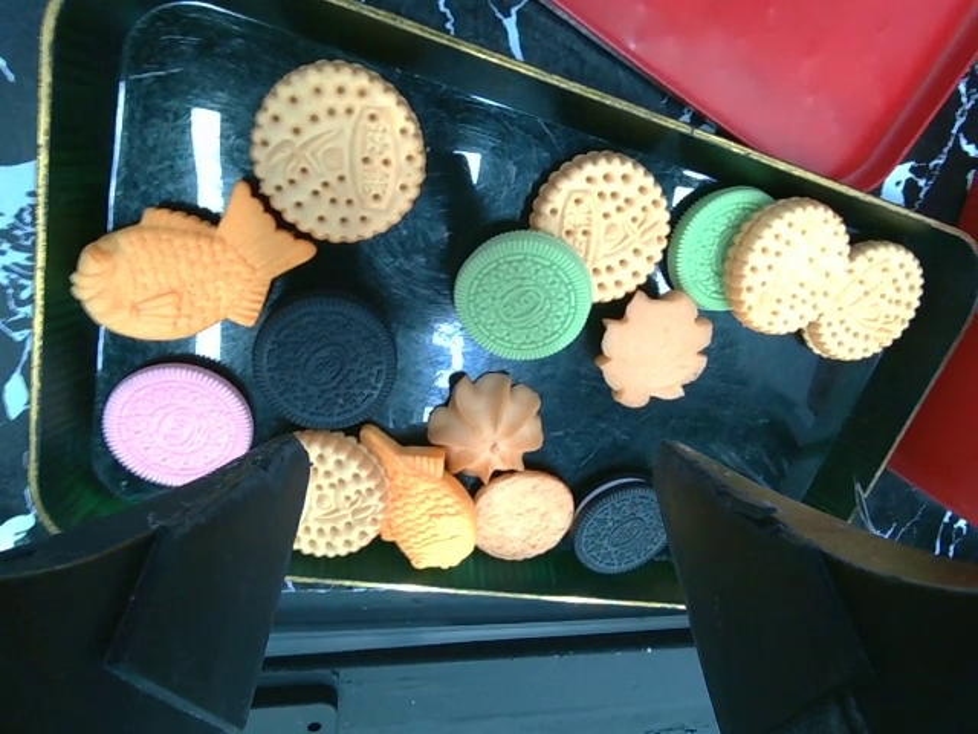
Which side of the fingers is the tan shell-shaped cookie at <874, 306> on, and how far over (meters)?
Probably 0.149 meters to the right.
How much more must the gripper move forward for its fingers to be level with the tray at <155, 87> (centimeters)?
8.0 centimeters in the pointing direction.
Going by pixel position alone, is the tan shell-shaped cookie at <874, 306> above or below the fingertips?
In the image, the tan shell-shaped cookie at <874, 306> is above the fingertips.
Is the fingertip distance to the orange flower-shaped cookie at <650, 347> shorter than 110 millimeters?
yes
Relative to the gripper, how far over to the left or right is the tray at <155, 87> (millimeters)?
Close to 90 millimeters to the left.
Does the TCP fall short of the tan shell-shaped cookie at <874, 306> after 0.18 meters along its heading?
no
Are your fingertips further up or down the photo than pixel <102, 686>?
In the photo, the fingertips appear further up.
